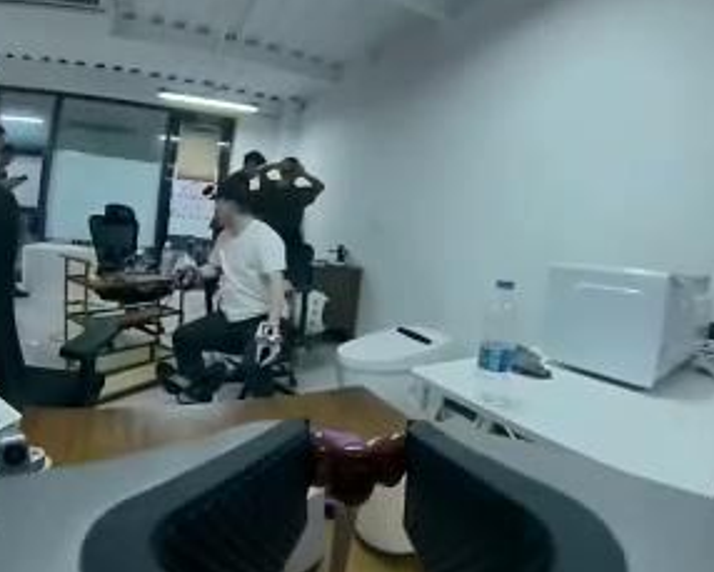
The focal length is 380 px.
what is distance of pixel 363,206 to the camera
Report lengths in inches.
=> It's 132.3 in away.
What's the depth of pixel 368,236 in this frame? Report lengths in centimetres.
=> 326.7 cm or so.
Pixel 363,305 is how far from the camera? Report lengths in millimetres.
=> Estimated at 3364 mm.
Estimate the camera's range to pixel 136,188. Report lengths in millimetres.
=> The camera is 4253 mm from pixel 136,188.
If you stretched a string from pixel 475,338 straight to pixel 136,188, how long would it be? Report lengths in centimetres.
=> I get 431.7 cm.
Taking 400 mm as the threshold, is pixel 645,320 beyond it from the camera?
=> yes
